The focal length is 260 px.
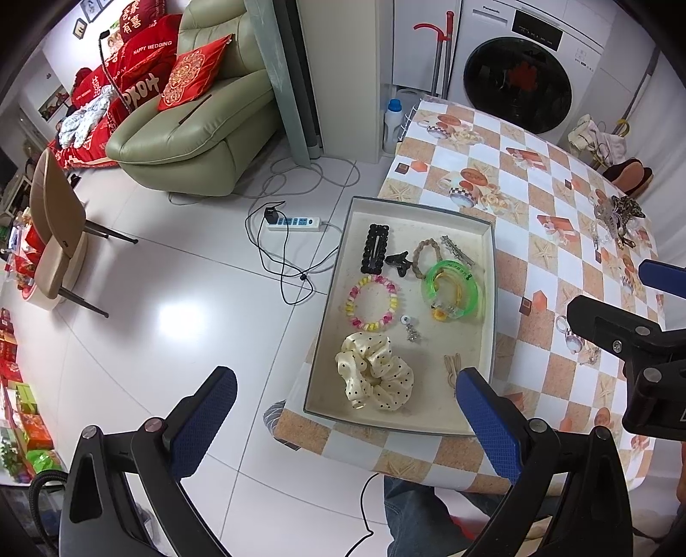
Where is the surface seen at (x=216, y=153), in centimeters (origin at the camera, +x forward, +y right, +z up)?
(74.1, -44.5, 48.1)

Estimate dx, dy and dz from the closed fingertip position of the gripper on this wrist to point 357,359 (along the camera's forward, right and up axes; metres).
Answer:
(0.143, 0.012, -0.035)

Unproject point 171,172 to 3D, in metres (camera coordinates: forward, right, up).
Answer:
(0.857, -0.741, 0.512)

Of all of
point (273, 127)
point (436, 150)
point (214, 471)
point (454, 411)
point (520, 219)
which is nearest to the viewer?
point (454, 411)

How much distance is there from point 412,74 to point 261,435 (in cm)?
159.6

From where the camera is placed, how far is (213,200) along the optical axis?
3.745 feet

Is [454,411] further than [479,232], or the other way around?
[479,232]

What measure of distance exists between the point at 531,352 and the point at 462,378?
298 mm

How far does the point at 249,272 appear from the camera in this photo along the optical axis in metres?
1.00

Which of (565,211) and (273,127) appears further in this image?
(273,127)

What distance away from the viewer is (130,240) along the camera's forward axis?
3.599ft

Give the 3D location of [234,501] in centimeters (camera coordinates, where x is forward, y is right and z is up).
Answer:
(71.1, -42.9, -80.1)

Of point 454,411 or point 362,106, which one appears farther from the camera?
point 362,106

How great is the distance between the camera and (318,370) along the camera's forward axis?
29.5 cm

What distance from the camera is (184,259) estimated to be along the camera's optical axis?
1050mm

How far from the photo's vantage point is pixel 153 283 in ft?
3.37

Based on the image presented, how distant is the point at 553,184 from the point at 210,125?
93.8 cm

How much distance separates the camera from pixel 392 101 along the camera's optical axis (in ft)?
3.07

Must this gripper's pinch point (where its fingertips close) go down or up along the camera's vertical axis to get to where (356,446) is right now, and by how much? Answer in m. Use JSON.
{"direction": "down", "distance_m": 0.151}

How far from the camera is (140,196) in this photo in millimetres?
1249

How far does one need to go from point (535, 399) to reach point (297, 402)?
12.88 inches

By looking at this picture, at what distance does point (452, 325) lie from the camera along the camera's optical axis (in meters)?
0.32

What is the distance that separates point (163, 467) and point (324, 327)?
10.43 inches

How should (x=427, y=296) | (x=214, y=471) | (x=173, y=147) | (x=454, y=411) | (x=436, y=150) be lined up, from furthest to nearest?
(x=214, y=471), (x=173, y=147), (x=436, y=150), (x=427, y=296), (x=454, y=411)

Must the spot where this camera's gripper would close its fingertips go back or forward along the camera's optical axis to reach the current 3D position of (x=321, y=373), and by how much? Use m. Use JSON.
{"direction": "forward", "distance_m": 0.167}

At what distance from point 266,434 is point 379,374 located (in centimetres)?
73.6

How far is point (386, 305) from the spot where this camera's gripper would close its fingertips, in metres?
0.21
